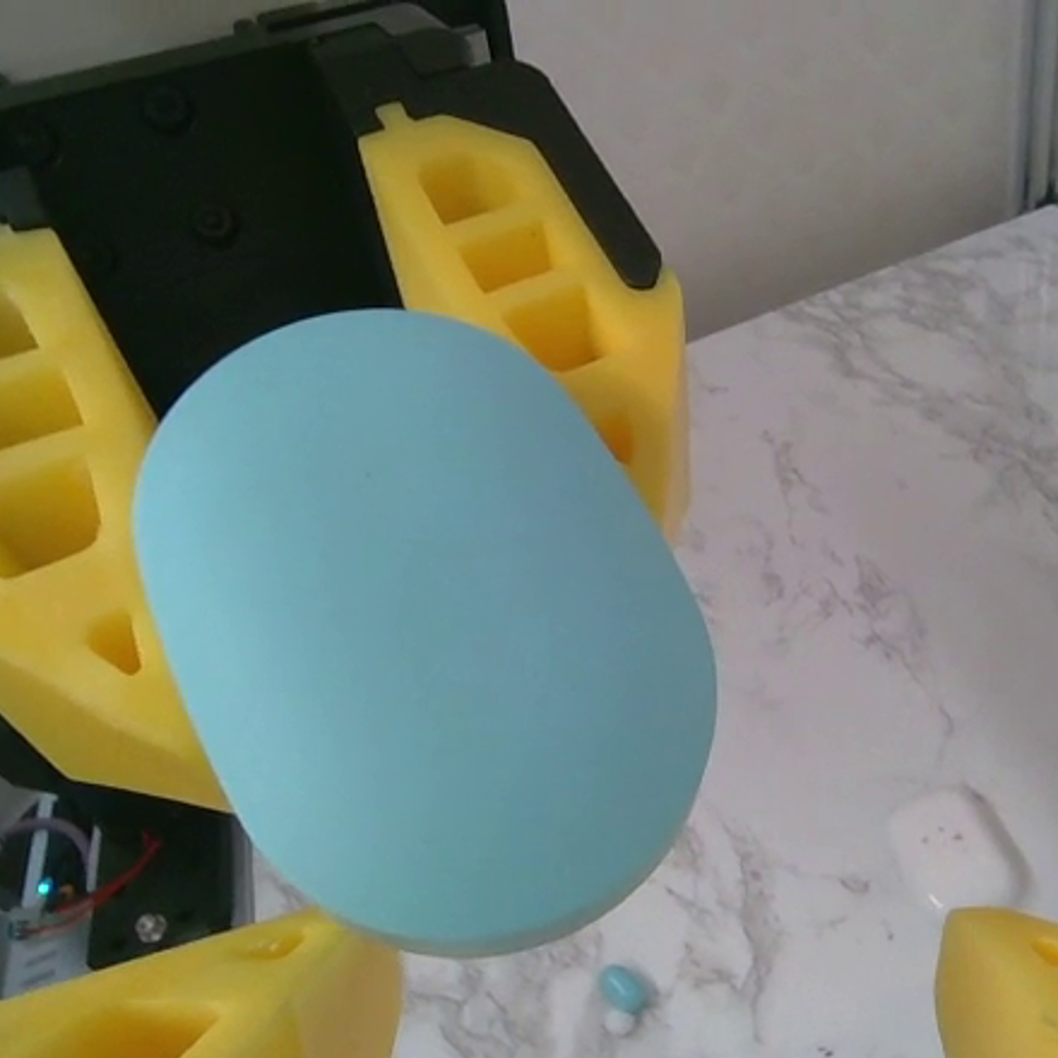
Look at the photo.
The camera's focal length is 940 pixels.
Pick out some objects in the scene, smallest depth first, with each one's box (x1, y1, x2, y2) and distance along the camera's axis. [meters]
small blue bead: [599, 964, 649, 1015]; 0.394 m
white plastic piece: [604, 1008, 640, 1036]; 0.395 m
white plastic piece: [890, 786, 1029, 916]; 0.417 m
white plastic piece: [2, 794, 101, 998]; 0.474 m

